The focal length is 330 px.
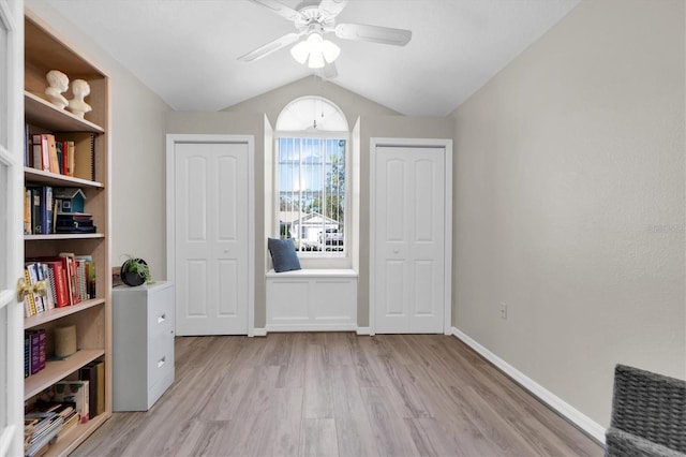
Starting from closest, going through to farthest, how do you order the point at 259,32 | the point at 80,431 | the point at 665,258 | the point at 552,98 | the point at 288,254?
1. the point at 665,258
2. the point at 80,431
3. the point at 552,98
4. the point at 259,32
5. the point at 288,254

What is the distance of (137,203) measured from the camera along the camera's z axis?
3.02 m

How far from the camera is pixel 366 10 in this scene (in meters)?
2.59

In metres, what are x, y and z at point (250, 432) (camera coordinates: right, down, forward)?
(-0.53, 1.16, 1.90)

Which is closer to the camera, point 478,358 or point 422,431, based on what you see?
point 422,431

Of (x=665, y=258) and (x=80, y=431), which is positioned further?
(x=80, y=431)

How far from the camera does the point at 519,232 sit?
8.41 ft

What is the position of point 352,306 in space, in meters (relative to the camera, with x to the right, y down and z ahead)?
(0.10, 0.87, 3.72)

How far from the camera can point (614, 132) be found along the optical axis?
69.8 inches

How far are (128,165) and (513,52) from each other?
3.27 meters

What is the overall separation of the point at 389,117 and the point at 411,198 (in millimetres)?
926

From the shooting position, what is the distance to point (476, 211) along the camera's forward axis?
323 cm

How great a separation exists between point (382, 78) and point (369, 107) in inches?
27.1

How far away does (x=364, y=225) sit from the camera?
3.68 m

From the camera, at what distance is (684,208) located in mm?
1447

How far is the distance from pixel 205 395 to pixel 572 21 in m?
3.40

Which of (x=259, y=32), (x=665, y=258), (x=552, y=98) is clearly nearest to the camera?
(x=665, y=258)

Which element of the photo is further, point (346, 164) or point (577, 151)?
point (346, 164)

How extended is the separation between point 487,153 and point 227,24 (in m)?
2.46

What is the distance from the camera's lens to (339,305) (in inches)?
147

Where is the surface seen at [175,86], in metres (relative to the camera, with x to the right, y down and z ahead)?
(-1.65, -1.40, 3.29)

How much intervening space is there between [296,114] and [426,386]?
3435 millimetres

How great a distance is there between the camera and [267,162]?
12.7ft
